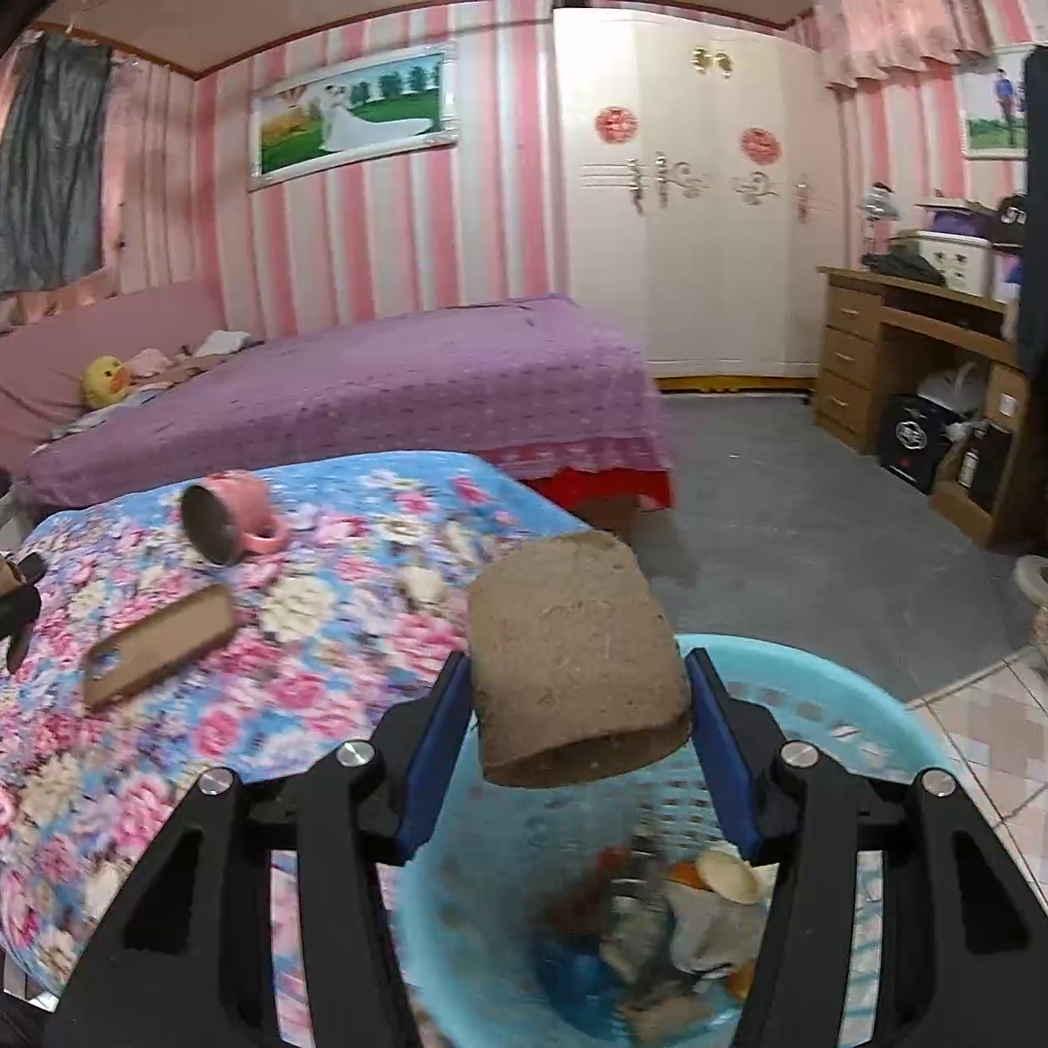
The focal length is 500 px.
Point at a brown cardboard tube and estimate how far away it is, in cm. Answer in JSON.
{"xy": [574, 670], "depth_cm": 10.2}
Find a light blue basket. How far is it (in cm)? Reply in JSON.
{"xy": [880, 726], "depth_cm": 20.4}
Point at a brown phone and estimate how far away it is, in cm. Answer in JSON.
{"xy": [159, 646], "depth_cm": 26.0}
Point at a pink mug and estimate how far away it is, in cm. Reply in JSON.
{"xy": [231, 517], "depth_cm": 33.3}
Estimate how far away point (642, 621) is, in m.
0.113
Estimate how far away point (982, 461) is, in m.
1.146
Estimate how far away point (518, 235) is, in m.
2.518
